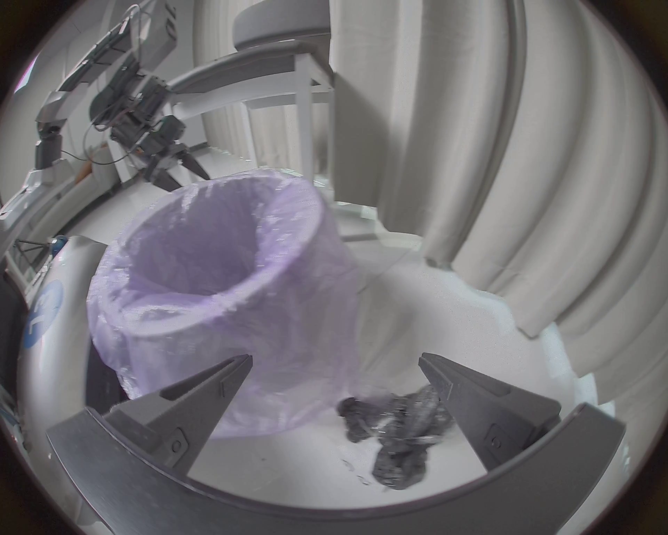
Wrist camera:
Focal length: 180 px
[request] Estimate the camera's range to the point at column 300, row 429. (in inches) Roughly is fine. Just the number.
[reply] 8
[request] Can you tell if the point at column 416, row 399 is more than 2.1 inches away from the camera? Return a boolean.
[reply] true
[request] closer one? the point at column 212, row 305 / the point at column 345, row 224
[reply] point at column 212, row 305
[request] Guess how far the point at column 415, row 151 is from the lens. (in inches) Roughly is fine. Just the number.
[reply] 13
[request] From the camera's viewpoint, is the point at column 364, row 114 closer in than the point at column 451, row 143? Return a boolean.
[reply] false
